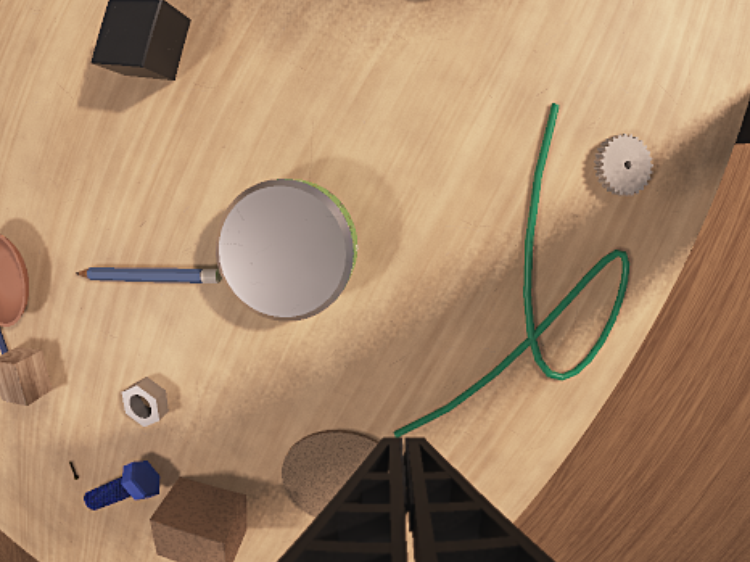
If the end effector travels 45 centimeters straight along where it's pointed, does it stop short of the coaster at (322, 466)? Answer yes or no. no
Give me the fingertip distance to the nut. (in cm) 28.4 centimeters
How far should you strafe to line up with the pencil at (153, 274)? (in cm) 16.7 centimeters to the left
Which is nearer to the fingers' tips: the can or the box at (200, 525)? the can
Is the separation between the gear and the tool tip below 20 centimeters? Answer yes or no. no
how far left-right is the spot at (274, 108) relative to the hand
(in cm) 7.7 centimeters to the left
